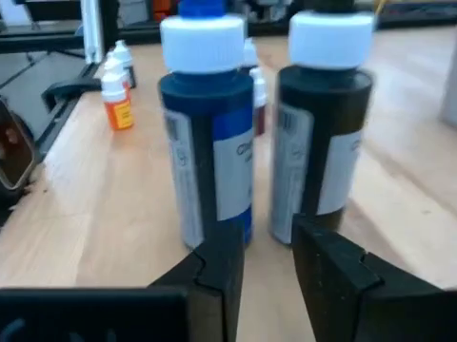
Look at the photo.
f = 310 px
If a push sent the dark bottle at column 325, row 86 sliding away from the blue bottle at column 206, row 88, which direction would it head from the camera's viewpoint, right or left?

right

If the white cap at column 330, row 37 and the blue bottle at column 206, row 88 traded places, would the blue bottle at column 206, row 88 end up to the left or right of the white cap at column 330, row 37?

right

Pulling the dark bottle at column 325, row 86 toward the side edge of the photo it's farthest from: left or right?

left

If this photo were rotated 360 degrees, which side would the white cap at column 330, row 37 be on, left or right?

right

